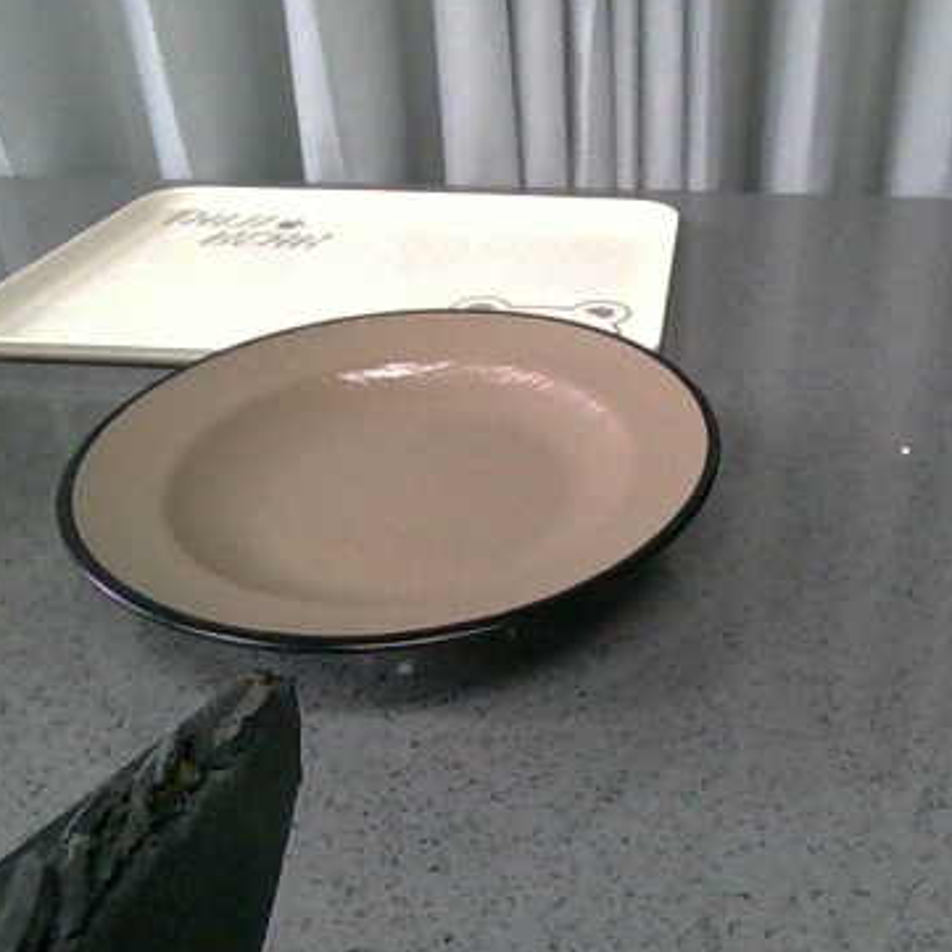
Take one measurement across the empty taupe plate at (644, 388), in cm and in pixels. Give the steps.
Physical size ≈ 21.6 cm
Edges: (58, 496), (717, 467)
Size in pixels = √((717 − 58)² + (496 − 467)²) = 660 px
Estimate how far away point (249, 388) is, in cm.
42.3
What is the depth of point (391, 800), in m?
0.293
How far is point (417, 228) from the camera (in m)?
0.721
